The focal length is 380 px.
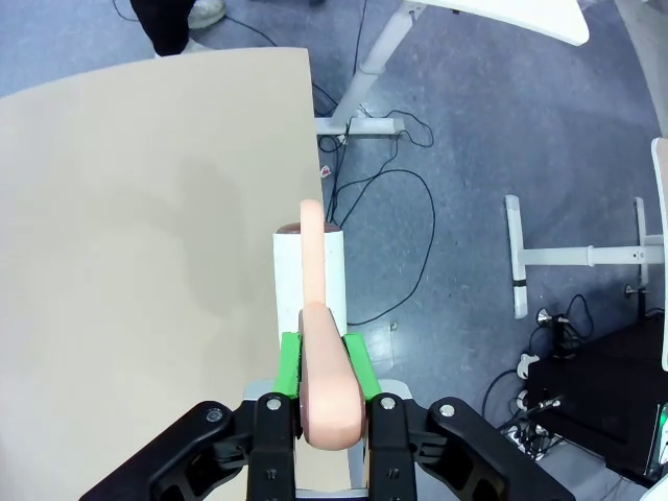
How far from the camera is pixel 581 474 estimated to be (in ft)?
5.167

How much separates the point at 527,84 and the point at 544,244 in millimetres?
796

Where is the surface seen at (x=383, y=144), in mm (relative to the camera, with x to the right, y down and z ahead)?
(179, -424, 1375)

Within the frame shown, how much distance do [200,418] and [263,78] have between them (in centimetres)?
36.4

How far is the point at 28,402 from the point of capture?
304 mm

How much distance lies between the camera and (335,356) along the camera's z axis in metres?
0.131

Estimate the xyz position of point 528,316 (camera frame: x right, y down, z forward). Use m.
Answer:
(0.841, 0.259, 1.495)

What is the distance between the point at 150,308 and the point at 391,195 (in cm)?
113.7

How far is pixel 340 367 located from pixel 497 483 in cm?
6.3

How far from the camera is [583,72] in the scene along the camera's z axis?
1.681 m

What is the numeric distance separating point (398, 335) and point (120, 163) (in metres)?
1.178

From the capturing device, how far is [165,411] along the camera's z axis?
0.340 meters

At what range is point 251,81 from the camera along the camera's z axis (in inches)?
14.46

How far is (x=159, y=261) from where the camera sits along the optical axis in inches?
13.57

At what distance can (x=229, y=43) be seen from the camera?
1197 millimetres

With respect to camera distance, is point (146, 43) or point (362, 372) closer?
point (362, 372)

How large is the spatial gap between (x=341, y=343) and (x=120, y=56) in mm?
1407

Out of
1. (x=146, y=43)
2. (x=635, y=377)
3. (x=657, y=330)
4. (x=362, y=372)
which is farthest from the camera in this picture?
(x=657, y=330)

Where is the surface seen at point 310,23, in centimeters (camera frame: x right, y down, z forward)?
(-9.7, -89.8, 126.3)

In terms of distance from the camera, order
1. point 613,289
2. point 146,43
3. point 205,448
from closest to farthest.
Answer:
1. point 205,448
2. point 146,43
3. point 613,289

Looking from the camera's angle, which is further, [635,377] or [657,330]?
[657,330]

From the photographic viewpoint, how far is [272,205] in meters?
0.369

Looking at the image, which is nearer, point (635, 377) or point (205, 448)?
point (205, 448)
